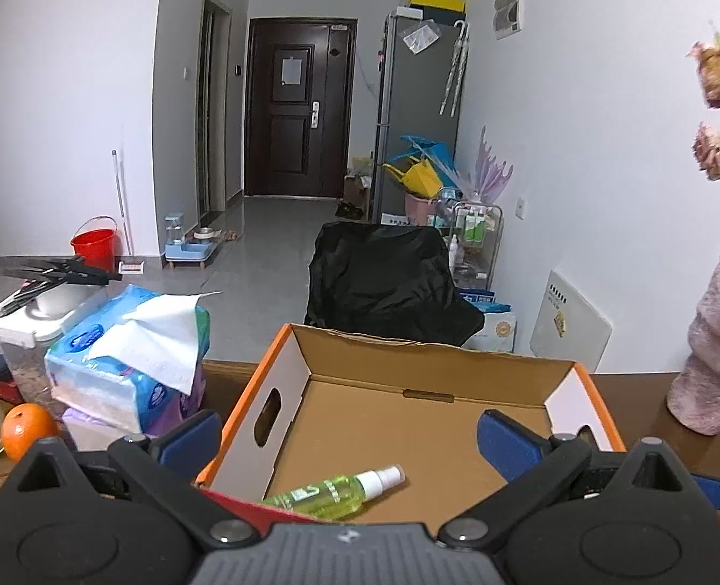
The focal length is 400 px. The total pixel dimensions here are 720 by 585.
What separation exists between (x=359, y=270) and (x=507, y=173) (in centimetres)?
96.7

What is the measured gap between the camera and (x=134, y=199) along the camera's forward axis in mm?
2301

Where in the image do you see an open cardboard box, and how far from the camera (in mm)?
[423, 371], 434 mm

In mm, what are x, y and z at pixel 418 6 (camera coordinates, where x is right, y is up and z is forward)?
(438, 2107, 2390)

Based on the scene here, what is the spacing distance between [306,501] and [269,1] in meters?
4.81

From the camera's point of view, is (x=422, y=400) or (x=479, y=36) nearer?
(x=422, y=400)

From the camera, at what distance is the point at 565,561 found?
45 millimetres

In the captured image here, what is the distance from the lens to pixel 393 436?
1.268 feet

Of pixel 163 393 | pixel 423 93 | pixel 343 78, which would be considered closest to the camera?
pixel 163 393

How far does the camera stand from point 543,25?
132.3cm

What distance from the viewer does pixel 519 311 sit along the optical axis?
5.414 feet

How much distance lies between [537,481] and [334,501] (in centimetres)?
24.4

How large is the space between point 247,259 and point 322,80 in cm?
251.4

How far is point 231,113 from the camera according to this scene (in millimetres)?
3744

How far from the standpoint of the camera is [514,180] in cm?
175.2

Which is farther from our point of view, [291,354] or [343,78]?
[343,78]

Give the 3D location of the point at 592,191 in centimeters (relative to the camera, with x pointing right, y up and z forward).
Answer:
(75.2, 33.5, 112.5)

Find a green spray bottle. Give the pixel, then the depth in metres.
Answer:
(337, 492), 0.281 metres

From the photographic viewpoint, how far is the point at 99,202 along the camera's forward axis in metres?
2.27
